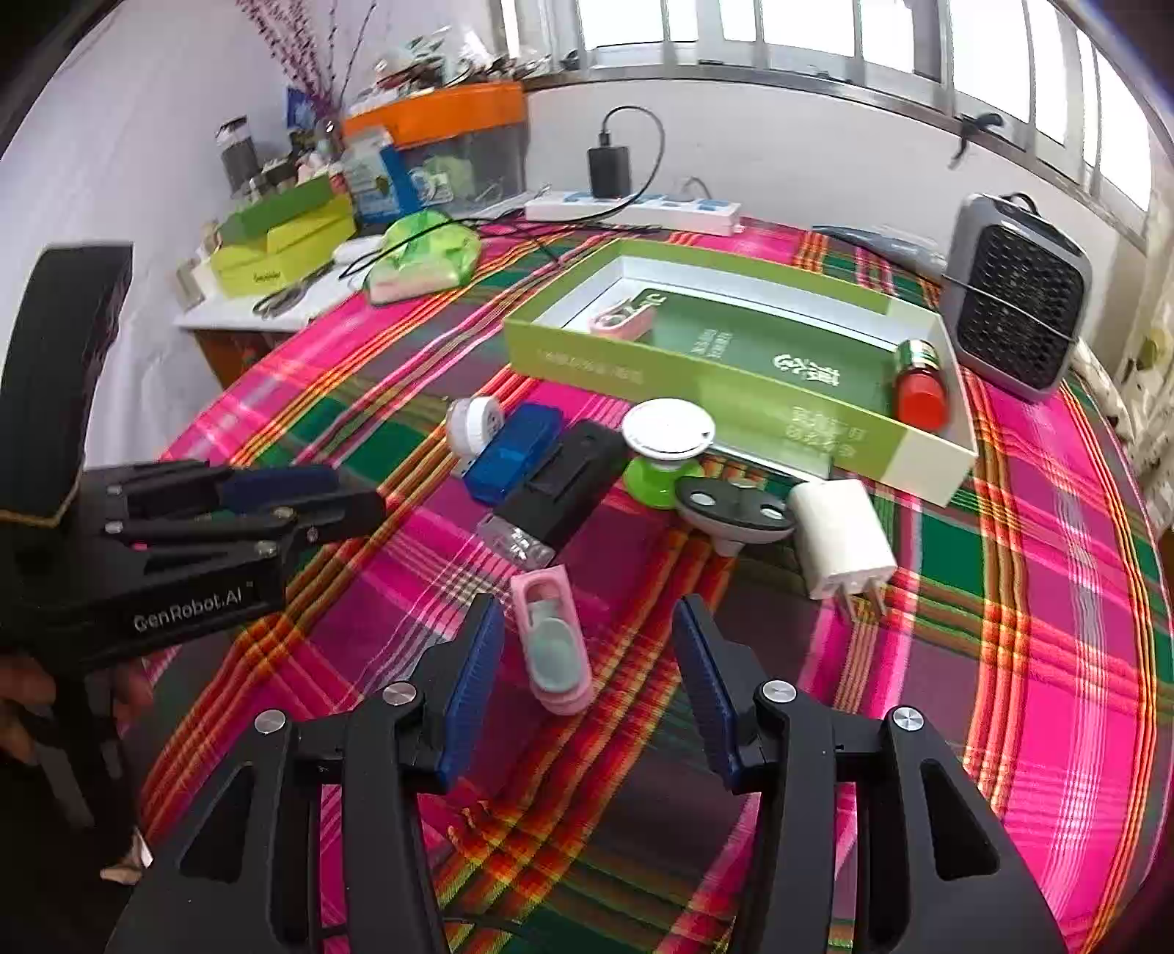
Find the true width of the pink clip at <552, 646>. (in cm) 1.9
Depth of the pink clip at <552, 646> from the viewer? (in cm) 12.4
